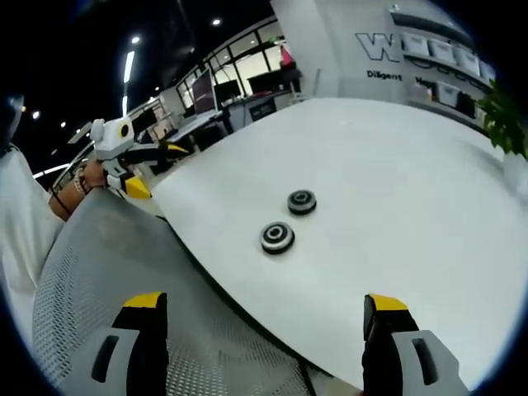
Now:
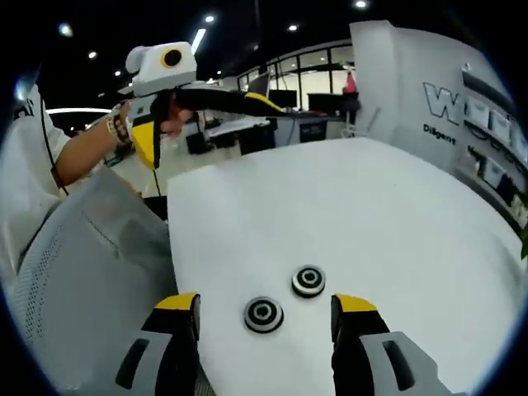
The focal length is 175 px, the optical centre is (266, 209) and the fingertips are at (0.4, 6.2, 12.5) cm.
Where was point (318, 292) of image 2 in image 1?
[311, 207]
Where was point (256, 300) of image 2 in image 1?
[266, 227]
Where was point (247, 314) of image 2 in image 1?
[262, 239]
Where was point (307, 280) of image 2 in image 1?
[299, 199]
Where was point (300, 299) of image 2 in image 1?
[300, 217]
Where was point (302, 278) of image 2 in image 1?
[295, 199]
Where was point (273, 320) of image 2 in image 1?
[286, 237]
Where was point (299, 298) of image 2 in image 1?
[299, 217]
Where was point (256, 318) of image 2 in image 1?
[270, 239]
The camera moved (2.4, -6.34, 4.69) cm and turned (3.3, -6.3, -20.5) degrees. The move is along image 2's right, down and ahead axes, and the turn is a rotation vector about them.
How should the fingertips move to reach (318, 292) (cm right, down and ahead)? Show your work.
In image 1: (311, 207)
Lens distortion: too large to triangulate
Estimated depth ≈ 18.7 cm
Right of the camera ≈ 6.2 cm
Down from the camera ≈ 10.0 cm
Offset = (right, down, depth) − fingertips = (6.2, 10.0, 18.7) − (0.4, 6.2, 12.5) = (5.8, 3.8, 6.2) cm
Between the fingers? no
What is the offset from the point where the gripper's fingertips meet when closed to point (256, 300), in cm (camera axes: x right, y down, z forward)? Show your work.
In image 1: (266, 227)
Lens distortion: too large to triangulate
Estimated depth ≈ 17.9 cm
Right of the camera ≈ -1.1 cm
Down from the camera ≈ 10.3 cm
Offset = (right, down, depth) − fingertips = (-1.1, 10.3, 17.9) − (0.4, 6.2, 12.5) = (-1.5, 4.1, 5.4) cm
Between the fingers? no
